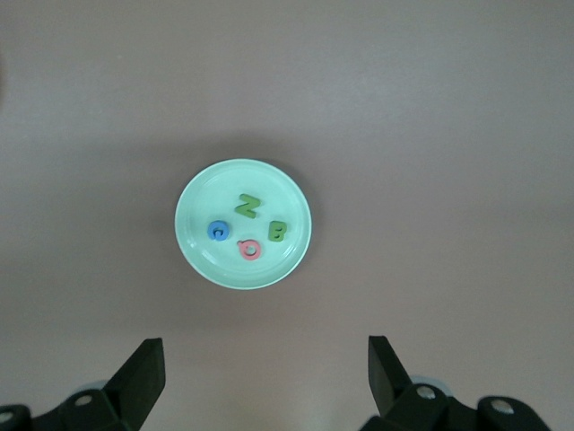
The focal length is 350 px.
<question>What's the range from the camera to the spot at (320, 105)?
(1) 32.1 cm
(2) 49.0 cm</question>
<answer>2</answer>
<question>Could you estimate how much farther the spot at (209, 347) is from the camera than the spot at (330, 41)?
(1) 19.5 cm
(2) 12.5 cm</question>
<answer>2</answer>
<question>What is the distance between the camera and the spot at (273, 368)?
(1) 60.3 cm
(2) 99.6 cm</question>
<answer>1</answer>
